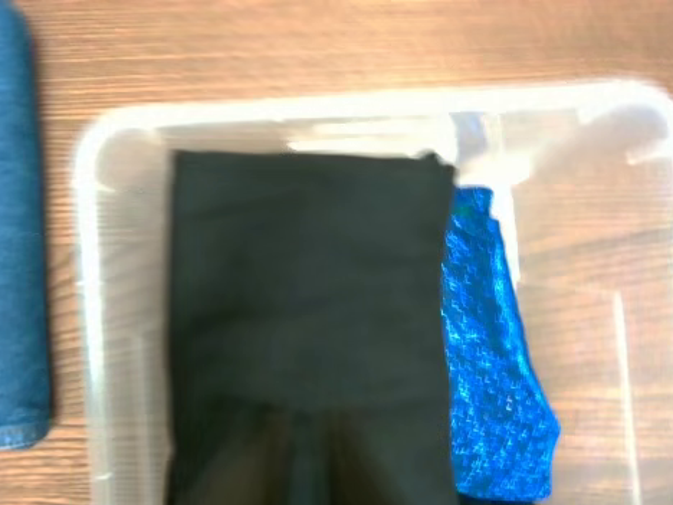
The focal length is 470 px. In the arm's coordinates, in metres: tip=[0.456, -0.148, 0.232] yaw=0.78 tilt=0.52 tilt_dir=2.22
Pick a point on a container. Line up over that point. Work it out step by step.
Container: at (639, 403)
Where the gripper would land: (273, 328)
Gap right in the picture ≈ 0.276 m
Gap up in the picture ≈ -0.056 m
Picture right, in the arm's axes = (cos(yaw), sin(yaw)) = (cos(0.78), sin(0.78)) = (0.711, 0.703)
Picture up, in the arm's axes = (-sin(yaw), cos(yaw)) = (-0.703, 0.711)
Move = gap right × picture right + gap up × picture up = 0.276 × (0.711, 0.703) + (-0.056) × (-0.703, 0.711) = (0.236, 0.154) m
Goal = tip + move = (0.456, -0.148) + (0.236, 0.154) = (0.692, 0.006) m
Length of the move = √(0.236² + 0.154²) = 0.282 m
Already lined up (within 0.02 m)? 0.282 ≥ 0.02, so no
